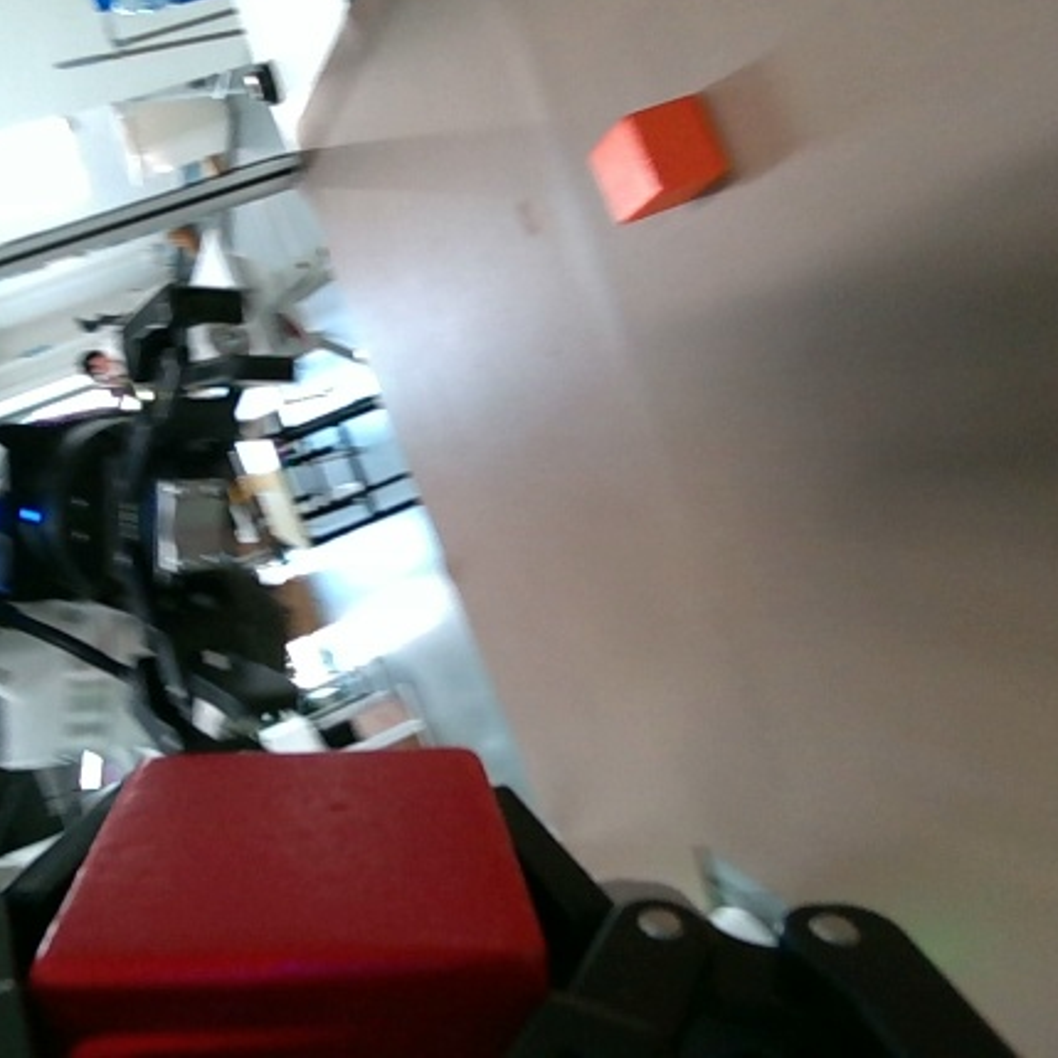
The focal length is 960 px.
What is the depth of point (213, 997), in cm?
9.5
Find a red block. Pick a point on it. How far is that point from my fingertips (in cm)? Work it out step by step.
Where the fingertips would meet: at (330, 817), depth ~ 16.4 cm
Red block: at (270, 903), depth ~ 10.5 cm
Forward = object depth - fingertip depth = 10.5 - 16.4 = -5.9 cm
Right of the fingertips ~ -0.3 cm
Down from the fingertips ~ -1.2 cm
Distance = sqrt(forward**2 + right**2 + down**2) = sqrt((-5.9)**2 + (-0.3)**2 + (-1.2)**2) = 6.0 cm
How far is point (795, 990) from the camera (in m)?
0.098
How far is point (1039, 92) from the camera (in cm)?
36.0
